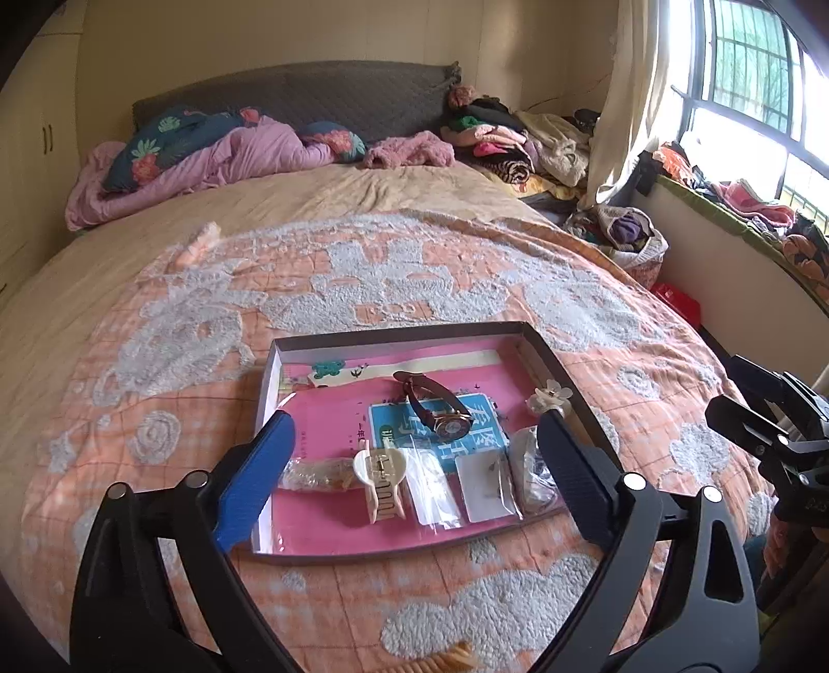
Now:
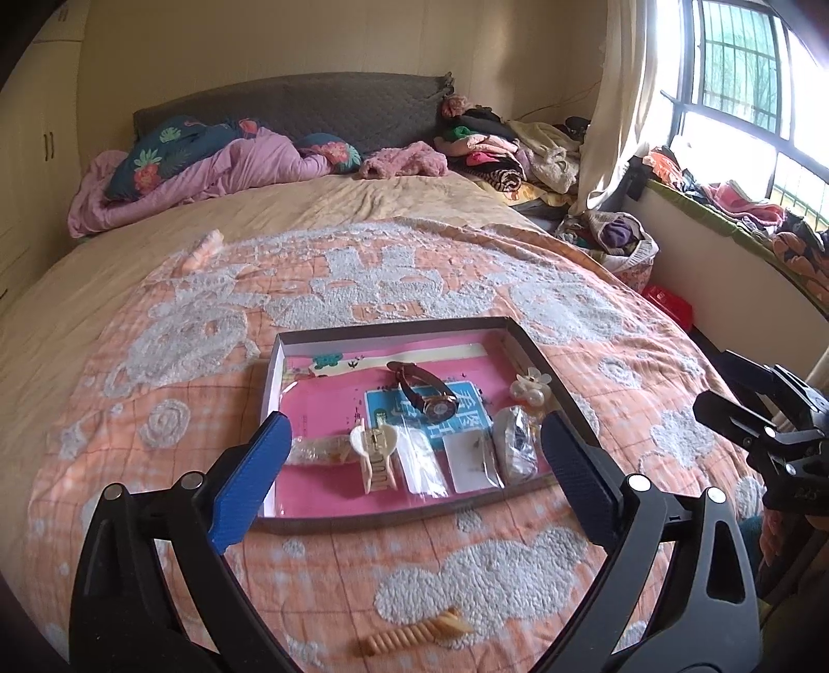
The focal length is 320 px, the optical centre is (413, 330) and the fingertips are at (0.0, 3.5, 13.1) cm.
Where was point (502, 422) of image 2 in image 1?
[521, 444]
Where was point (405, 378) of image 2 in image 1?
[414, 390]
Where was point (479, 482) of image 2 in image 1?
[495, 510]
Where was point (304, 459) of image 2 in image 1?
[303, 485]
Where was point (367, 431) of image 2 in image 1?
[372, 456]
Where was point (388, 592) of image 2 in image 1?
[395, 627]
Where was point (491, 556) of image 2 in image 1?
[505, 587]
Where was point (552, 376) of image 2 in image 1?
[572, 389]
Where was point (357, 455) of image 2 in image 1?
[362, 483]
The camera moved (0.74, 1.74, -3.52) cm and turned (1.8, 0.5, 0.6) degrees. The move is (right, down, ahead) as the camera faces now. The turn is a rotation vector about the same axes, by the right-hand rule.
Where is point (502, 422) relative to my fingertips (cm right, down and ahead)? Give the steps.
Match in image 1: (521, 444)
Lens distortion: too large to triangulate
Estimated depth ≈ 28.0 cm
Right of the camera ≈ 8.2 cm
Down from the camera ≈ 8.6 cm
From the fingertips = (right, down, depth) − fingertips = (8.2, 8.6, 28.0) − (0.0, 3.5, 13.1) = (8.2, 5.1, 14.9) cm
Would closing now pinch that exact spot? no
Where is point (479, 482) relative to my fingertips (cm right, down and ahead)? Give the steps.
Match in image 1: (495, 510)
Lens distortion: too large to triangulate
Estimated depth ≈ 25.2 cm
Right of the camera ≈ 5.7 cm
Down from the camera ≈ 13.3 cm
From the fingertips = (right, down, depth) − fingertips = (5.7, 13.3, 25.2) − (0.0, 3.5, 13.1) = (5.7, 9.8, 12.1) cm
Would closing now pinch that exact spot? no
